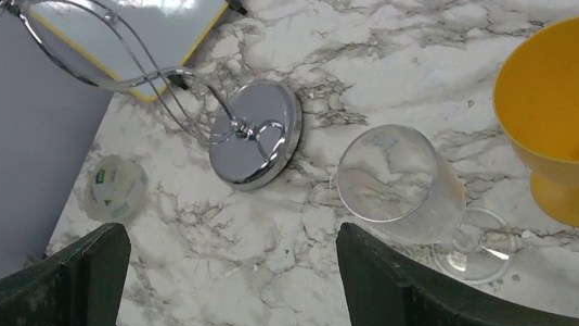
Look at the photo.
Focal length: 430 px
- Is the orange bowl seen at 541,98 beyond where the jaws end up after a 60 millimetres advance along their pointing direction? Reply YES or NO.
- YES.
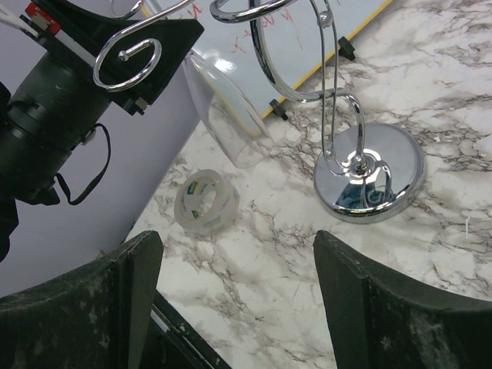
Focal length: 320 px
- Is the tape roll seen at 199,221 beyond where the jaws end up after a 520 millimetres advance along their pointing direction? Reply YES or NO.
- NO.
